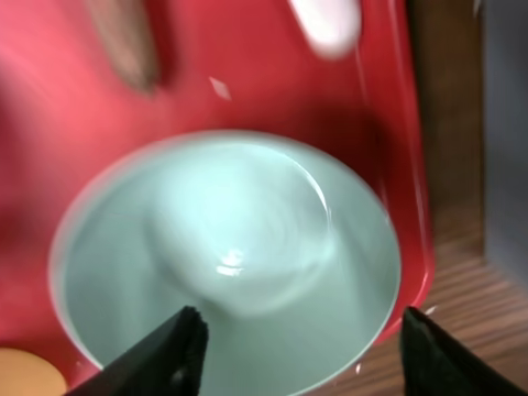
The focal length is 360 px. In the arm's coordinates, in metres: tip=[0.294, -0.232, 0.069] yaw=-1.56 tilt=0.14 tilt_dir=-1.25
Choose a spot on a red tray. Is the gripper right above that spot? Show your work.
Red tray: at (50, 119)
Where the gripper would land: (280, 206)
Error right in the image ≈ -0.089 m
Error up in the image ≈ 0.041 m
Image right, in the arm's axes = (cos(yaw), sin(yaw)) = (cos(-1.56), sin(-1.56)) = (0.011, -1.000)
Image up, in the arm's axes = (-sin(yaw), cos(yaw)) = (1.000, 0.011)
Move = error right · image right + error up · image up = -0.089 · (0.011, -1.000) + 0.041 · (1.000, 0.011) = (0.040, 0.089) m
Goal = tip + move = (0.294, -0.232) + (0.040, 0.089) = (0.334, -0.143) m
Length of the move = √(0.040² + 0.089²) = 0.098 m
Lined up (within 0.02 m)? 0.098 ≥ 0.02, so no
